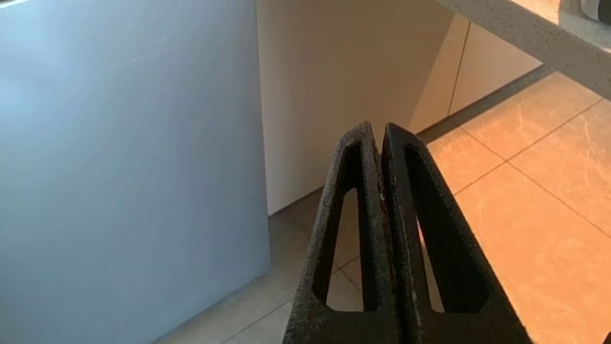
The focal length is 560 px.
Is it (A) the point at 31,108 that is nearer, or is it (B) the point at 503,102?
(A) the point at 31,108

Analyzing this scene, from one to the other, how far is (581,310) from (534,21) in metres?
0.919

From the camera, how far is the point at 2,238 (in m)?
0.779

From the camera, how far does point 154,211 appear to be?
0.925 m

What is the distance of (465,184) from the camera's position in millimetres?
1457

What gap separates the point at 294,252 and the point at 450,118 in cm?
65.5

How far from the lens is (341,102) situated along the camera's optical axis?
46.59 inches

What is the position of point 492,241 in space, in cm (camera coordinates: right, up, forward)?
(44.4, -16.3, 133.1)

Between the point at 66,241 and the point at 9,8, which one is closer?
the point at 9,8

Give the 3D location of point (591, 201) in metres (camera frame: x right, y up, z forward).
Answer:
(0.731, -0.072, 1.416)

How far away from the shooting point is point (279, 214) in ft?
4.536

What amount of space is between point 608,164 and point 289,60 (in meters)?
1.002

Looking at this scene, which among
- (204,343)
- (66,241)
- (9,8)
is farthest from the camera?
(204,343)

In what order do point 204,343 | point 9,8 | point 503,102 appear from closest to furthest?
point 9,8, point 204,343, point 503,102

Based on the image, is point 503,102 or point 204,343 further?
point 503,102

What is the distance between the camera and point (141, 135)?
81.7cm

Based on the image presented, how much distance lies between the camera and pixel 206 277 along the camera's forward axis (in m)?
1.121

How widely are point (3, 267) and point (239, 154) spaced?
0.384 meters

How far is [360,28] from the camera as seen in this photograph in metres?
1.083

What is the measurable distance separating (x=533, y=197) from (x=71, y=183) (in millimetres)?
1108

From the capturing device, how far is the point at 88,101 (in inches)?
28.90

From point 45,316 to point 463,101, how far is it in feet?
3.643

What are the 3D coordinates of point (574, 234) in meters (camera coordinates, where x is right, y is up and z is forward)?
(0.648, -0.150, 1.342)
